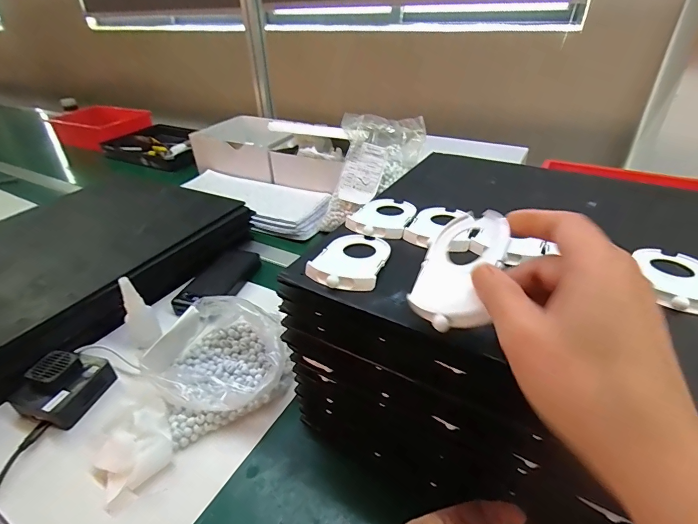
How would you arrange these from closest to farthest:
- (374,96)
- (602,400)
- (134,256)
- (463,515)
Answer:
(602,400)
(463,515)
(134,256)
(374,96)

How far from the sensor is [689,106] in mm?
855

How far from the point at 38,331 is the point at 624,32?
1.75 metres

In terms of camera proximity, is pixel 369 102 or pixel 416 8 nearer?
pixel 416 8

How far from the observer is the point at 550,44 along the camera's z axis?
1362 millimetres

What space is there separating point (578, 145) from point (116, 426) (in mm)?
1795

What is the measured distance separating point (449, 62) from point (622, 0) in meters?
0.70

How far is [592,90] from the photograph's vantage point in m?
1.42

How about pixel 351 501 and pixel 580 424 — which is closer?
pixel 580 424

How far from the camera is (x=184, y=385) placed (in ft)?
1.36

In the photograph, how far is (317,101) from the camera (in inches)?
82.31

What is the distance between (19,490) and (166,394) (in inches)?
5.74

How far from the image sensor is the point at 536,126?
1646 millimetres

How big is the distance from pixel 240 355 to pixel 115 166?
0.85 metres

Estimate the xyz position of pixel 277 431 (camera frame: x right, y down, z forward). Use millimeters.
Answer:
(-78, 184, 416)

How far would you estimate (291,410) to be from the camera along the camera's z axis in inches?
17.18

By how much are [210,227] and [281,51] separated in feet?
4.78

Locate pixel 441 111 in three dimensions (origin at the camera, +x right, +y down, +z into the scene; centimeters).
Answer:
(47.8, -78.1, 197.5)

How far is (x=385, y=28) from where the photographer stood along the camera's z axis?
1672mm

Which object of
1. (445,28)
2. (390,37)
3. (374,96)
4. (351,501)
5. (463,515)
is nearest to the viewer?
(463,515)

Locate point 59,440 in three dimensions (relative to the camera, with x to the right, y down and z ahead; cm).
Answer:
(-31.5, 19.4, 41.5)

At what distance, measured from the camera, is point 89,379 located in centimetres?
43.6

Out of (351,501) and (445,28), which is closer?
(351,501)
